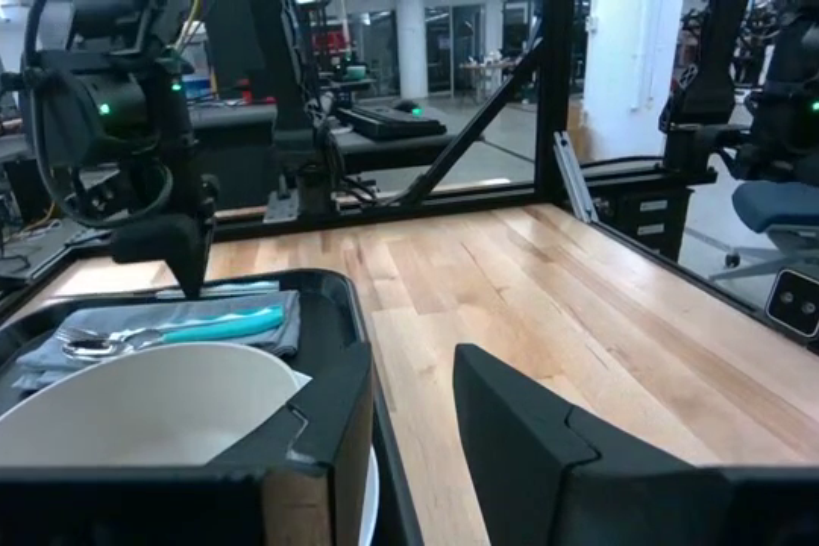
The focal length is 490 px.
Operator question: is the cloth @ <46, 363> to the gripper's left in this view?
yes
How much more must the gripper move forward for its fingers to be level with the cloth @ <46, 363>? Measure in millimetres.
approximately 281 mm
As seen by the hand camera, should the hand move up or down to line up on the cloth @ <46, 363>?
down
